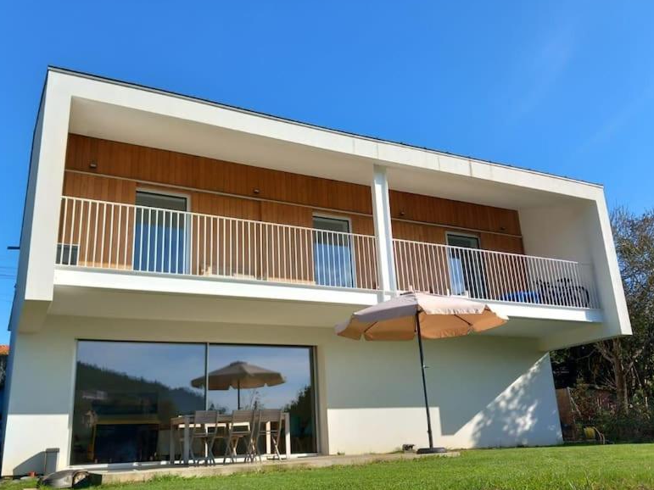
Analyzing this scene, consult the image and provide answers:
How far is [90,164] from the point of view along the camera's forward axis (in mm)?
10414

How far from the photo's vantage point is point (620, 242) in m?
18.1

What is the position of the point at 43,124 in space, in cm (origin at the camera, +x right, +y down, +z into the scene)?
(-414, -177, 852)

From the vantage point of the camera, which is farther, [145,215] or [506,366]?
[506,366]

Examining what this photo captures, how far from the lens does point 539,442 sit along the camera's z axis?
536 inches

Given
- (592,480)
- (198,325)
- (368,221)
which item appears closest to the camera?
(592,480)

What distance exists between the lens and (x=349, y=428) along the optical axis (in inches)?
450

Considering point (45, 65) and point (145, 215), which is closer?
point (45, 65)

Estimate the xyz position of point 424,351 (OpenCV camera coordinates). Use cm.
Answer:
(213, 232, 1268)

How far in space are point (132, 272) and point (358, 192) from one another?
19.3 ft

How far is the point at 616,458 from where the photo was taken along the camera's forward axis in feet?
22.9

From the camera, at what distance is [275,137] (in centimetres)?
1031

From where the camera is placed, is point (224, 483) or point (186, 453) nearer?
point (224, 483)

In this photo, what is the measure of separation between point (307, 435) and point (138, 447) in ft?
10.5

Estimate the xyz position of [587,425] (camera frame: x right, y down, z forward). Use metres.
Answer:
(7.00, 4.87, 15.63)

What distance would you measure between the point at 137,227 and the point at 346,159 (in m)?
4.10

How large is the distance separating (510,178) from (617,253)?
7527mm

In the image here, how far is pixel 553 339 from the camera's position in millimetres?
13802

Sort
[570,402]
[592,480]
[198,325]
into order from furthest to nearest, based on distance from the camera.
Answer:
[570,402], [198,325], [592,480]

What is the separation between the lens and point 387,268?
1084 centimetres

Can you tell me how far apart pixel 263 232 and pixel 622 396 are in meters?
11.4

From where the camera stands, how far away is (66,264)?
363 inches

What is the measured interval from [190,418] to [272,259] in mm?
3611
